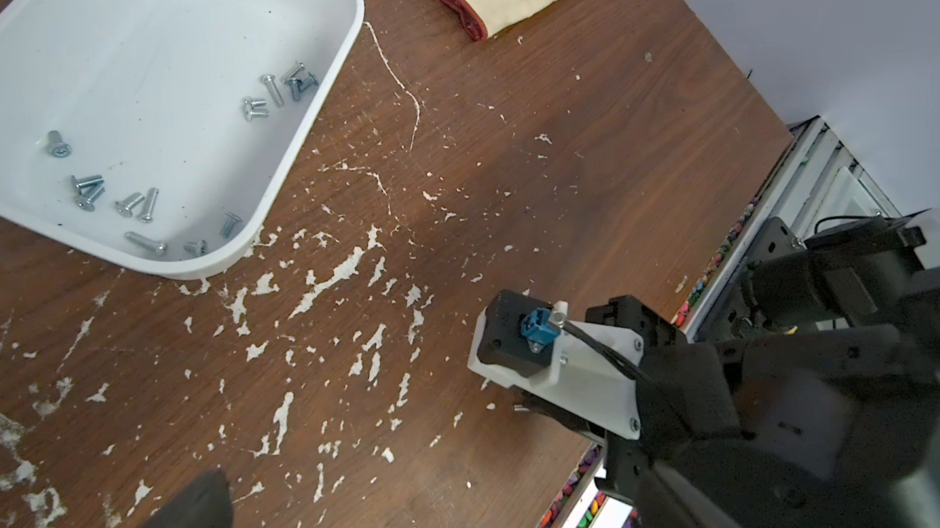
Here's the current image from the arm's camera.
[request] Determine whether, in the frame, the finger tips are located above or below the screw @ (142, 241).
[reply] below
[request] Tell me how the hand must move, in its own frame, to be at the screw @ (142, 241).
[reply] left: 17.8 cm, down: 3.5 cm, forward: 18.3 cm
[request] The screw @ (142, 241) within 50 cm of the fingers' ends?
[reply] yes
